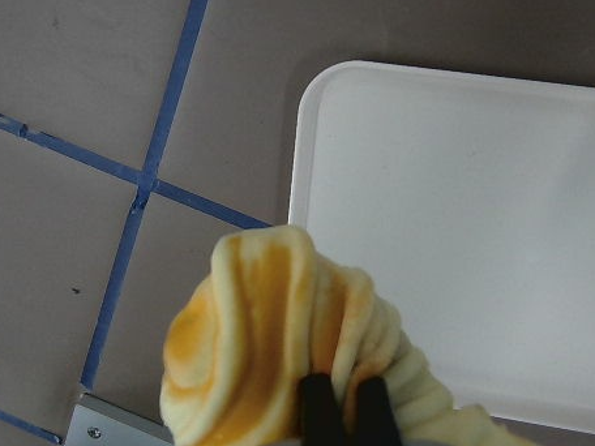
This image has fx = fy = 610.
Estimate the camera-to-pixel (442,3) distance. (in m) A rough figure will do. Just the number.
0.33
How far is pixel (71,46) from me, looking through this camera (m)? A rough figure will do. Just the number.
0.37
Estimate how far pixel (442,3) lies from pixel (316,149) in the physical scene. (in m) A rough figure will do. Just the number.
0.11
